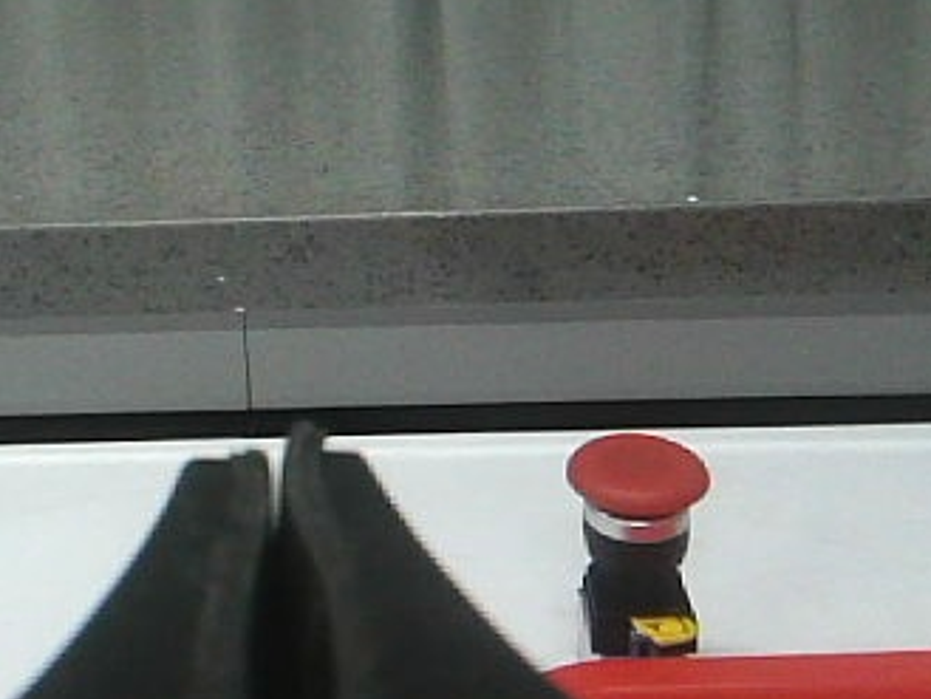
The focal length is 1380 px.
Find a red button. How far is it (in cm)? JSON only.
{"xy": [643, 476], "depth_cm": 38.7}
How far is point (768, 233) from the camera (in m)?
0.532
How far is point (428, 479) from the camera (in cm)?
53.7
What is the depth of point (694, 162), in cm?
57.6
